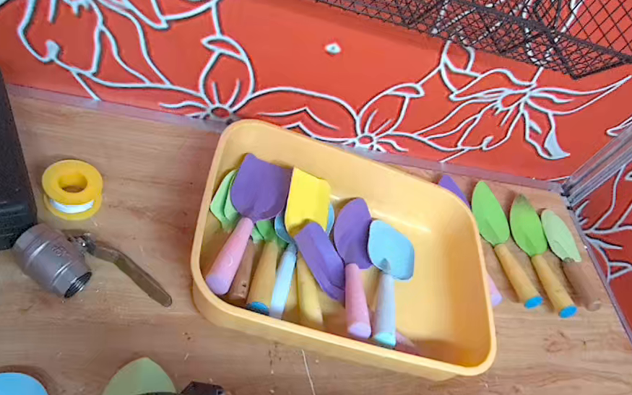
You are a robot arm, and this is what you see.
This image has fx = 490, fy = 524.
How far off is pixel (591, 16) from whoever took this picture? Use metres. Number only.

0.673

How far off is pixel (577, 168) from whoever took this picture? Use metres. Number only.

0.945

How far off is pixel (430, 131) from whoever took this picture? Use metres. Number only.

0.795

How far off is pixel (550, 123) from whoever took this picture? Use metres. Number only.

0.833

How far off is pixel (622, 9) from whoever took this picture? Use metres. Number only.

0.671

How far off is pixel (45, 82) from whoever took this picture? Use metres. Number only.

0.598

